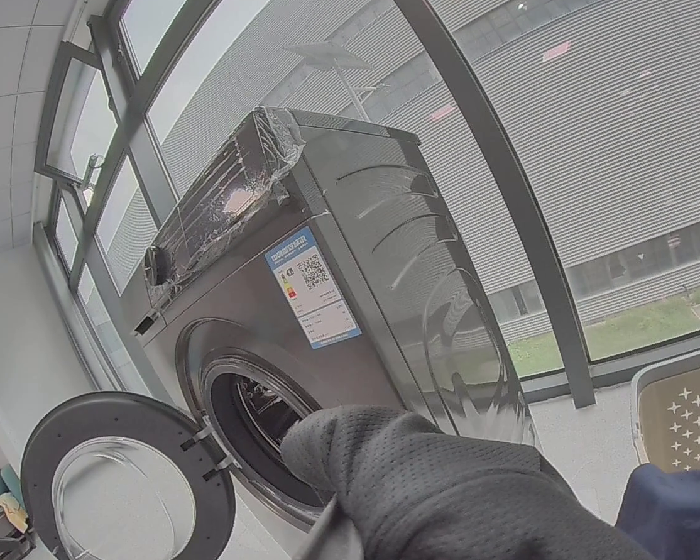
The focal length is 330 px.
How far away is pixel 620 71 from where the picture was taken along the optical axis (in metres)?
0.599

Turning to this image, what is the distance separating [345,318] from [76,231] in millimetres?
3369

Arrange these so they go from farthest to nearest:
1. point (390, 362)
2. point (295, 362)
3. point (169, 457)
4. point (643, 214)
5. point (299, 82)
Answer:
point (299, 82)
point (643, 214)
point (169, 457)
point (295, 362)
point (390, 362)

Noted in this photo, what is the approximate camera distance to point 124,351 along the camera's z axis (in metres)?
2.781

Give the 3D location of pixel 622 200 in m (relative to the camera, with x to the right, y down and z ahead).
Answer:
(0.724, -0.232, 0.702)

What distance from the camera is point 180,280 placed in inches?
16.53

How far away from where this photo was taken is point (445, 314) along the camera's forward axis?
41.6 cm

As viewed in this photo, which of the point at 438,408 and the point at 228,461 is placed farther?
the point at 228,461

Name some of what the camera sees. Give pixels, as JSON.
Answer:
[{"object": "grey cloth", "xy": [506, 535]}]

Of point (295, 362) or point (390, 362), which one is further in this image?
point (295, 362)

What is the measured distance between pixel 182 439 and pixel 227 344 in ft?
0.917

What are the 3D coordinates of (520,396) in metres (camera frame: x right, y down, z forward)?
(0.336, 0.226, 0.568)

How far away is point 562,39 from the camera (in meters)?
0.647

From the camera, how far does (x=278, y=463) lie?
1.922 feet

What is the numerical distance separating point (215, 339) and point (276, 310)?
0.169 meters

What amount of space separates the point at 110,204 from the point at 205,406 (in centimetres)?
236.0

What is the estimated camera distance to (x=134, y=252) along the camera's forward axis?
82.73 inches

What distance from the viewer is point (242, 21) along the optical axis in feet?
3.740
